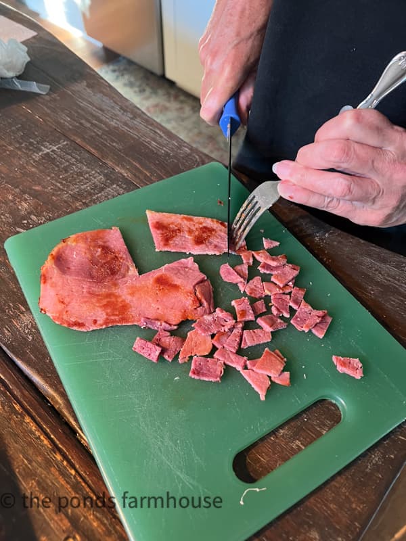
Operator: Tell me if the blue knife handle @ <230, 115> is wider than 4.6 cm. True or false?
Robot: false
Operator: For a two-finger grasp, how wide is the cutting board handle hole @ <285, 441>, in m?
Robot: 0.028 m
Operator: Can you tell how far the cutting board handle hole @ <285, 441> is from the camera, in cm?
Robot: 64.1 cm
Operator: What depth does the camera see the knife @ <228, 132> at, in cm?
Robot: 79.4 cm
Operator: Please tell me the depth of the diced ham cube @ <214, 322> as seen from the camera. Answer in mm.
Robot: 697 mm
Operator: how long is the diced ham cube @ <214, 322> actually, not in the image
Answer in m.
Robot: 0.040 m
